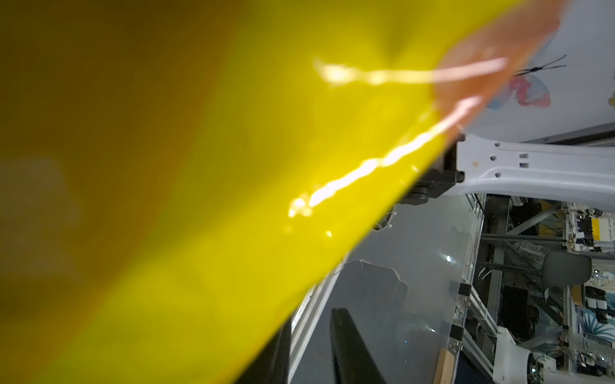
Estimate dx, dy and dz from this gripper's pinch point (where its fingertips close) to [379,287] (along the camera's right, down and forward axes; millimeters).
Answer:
(131, 112, 312)

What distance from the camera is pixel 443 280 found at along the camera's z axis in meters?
0.558

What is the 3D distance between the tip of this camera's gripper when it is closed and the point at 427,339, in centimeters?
55.1

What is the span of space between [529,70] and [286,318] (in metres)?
0.593

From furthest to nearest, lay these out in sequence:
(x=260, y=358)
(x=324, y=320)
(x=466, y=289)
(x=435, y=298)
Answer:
(x=466, y=289) > (x=435, y=298) > (x=324, y=320) > (x=260, y=358)

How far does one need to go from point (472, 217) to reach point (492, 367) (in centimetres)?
46.0

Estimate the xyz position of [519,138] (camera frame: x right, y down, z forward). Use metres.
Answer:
(0.476, -0.124, 0.490)

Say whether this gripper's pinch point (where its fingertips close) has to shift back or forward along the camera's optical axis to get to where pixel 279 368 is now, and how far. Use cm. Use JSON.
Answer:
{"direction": "back", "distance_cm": 2.8}

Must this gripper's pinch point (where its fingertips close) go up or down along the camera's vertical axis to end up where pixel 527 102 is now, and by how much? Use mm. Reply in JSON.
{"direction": "up", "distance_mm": 230}

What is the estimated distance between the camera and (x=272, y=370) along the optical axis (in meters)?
0.064

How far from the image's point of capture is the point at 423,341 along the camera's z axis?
1.593 feet

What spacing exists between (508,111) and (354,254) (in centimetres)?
45.5

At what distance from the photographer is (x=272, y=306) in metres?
0.081

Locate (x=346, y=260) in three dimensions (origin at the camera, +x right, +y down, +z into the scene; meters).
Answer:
(0.059, 0.101, 0.358)

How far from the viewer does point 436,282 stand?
1.762 feet

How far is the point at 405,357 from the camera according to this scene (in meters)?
0.440

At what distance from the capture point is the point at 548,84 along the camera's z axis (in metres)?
0.407

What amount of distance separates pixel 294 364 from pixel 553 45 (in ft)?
2.088

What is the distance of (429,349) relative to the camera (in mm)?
498

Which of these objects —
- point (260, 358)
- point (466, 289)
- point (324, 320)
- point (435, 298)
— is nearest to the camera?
point (260, 358)

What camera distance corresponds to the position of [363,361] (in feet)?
0.210

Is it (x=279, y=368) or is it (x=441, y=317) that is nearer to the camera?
(x=279, y=368)

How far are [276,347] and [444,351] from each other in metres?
0.655

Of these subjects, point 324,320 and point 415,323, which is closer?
point 324,320

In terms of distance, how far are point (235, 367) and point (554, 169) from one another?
338mm

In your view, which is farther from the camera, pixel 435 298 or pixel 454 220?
pixel 454 220

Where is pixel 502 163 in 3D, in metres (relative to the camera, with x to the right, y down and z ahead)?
(0.213, -0.034, 0.240)
